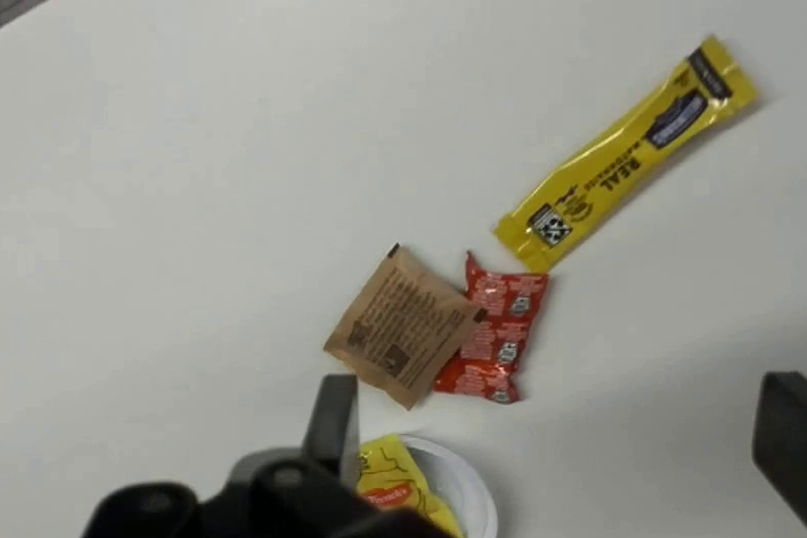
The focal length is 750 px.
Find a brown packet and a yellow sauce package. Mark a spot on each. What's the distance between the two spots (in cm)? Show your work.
Brown packet: pixel (410, 317), depth ~ 31.8 cm
Yellow sauce package: pixel (707, 91), depth ~ 27.2 cm
Gap in the image plane ~ 13.7 cm
Depth gap = 31.8 - 27.2 = 4.6 cm
Total distance = sqrt(gap in the image plane**2 + depth gap**2) = sqrt(13.7**2 + 4.6**2) = 14.5 cm
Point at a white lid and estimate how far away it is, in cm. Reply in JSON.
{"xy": [454, 480], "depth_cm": 34.9}
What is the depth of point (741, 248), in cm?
30.3
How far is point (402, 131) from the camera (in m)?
0.296
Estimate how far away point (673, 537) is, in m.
0.359
